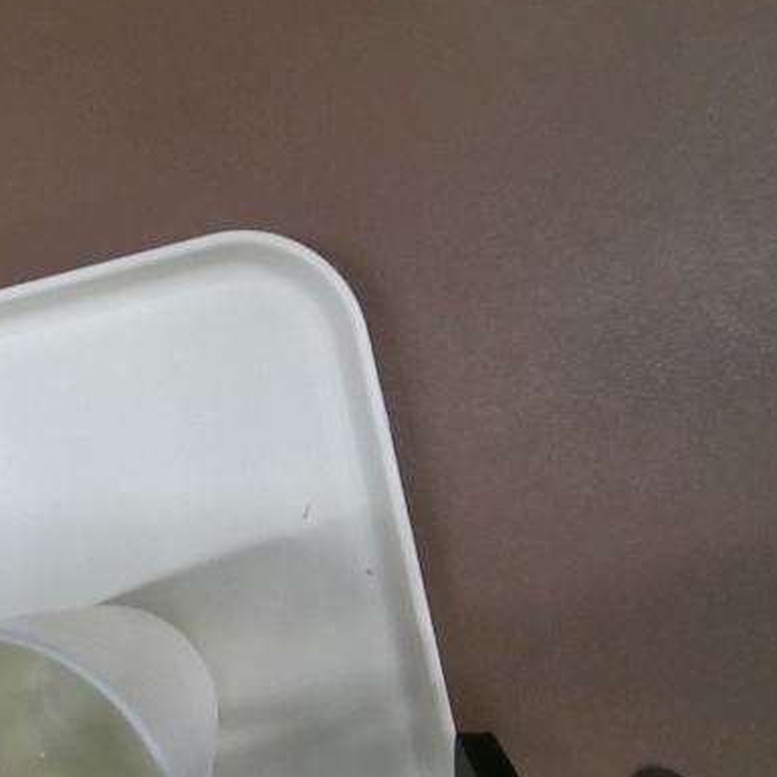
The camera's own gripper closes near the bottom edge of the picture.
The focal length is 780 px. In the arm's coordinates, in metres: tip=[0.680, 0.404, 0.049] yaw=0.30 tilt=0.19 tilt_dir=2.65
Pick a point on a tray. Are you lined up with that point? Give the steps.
Tray: pixel (130, 442)
Where the gripper would land: (223, 747)
Error right in the image ≈ -0.034 m
Error up in the image ≈ 0.067 m
Image right, in the arm's axes = (cos(yaw), sin(yaw)) = (cos(0.30), sin(0.30)) = (0.955, 0.296)
Image up, in the arm's axes = (-sin(yaw), cos(yaw)) = (-0.296, 0.955)
Move = error right * image right + error up * image up = -0.034 * (0.955, 0.296) + 0.067 * (-0.296, 0.955) = (-0.052, 0.054) m
New position = tip + move = (0.680, 0.404) + (-0.052, 0.054) = (0.628, 0.458) m
Distance to move = sqrt((-0.052)^2 + 0.054^2) = 0.075 m
Lined up (within 0.02 m)? 0.075 >= 0.02, so no
